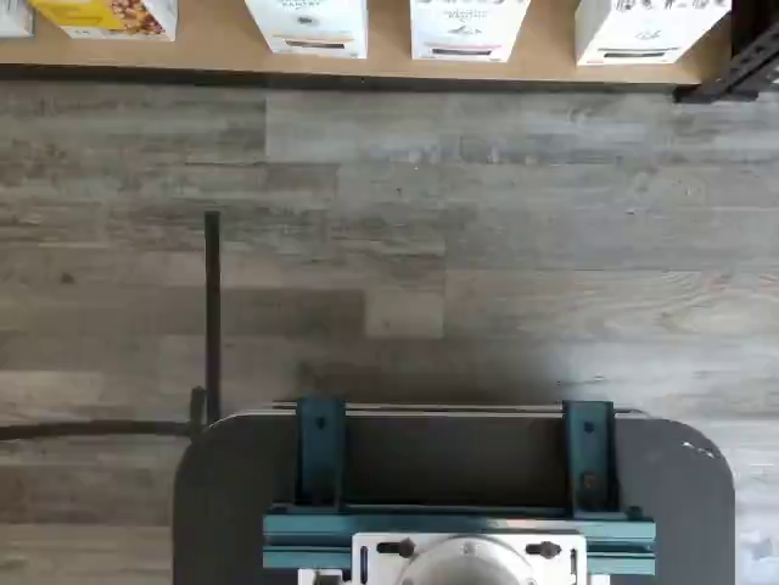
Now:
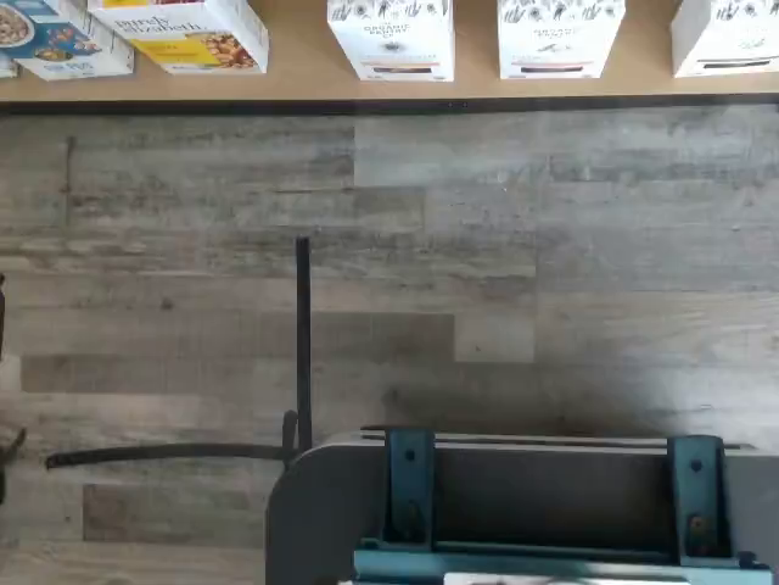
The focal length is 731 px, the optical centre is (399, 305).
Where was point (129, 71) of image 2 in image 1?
[27, 33]
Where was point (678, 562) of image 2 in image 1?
[572, 516]
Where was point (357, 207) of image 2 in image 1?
[268, 182]
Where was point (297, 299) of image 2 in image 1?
[206, 272]
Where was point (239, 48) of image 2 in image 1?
[146, 13]
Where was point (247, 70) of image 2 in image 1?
[154, 37]
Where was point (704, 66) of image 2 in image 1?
[604, 55]
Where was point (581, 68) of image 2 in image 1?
[489, 52]
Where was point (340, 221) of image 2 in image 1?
[251, 195]
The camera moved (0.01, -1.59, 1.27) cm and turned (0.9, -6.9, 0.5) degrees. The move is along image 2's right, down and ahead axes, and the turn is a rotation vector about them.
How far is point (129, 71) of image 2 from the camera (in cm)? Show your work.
In image 1: (27, 33)
Lens distortion: small
With the camera's turn undone = (27, 33) rotated by (-0.9, 6.9, -0.5) degrees = (131, 62)
Shift in y = 62 - 71 = -9 px, too small to triangulate
Depth ~ 96.5 cm
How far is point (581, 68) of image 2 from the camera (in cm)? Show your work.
In image 1: (489, 52)
Lens distortion: small
With the camera's turn undone = (489, 52) rotated by (-0.9, 6.9, -0.5) degrees = (577, 58)
Shift in y = 58 - 68 = -10 px
Pixels from centre = 58 - 305 = -247 px
Depth = (focal length * move down - pixels from centre * move ahead) / shift = (731 * (-1.59) - (-247) * 1.27) / (-10) = (-1162.29 - (-313.69)) / (-10) = -848.6 / (-10) = 84.9 cm
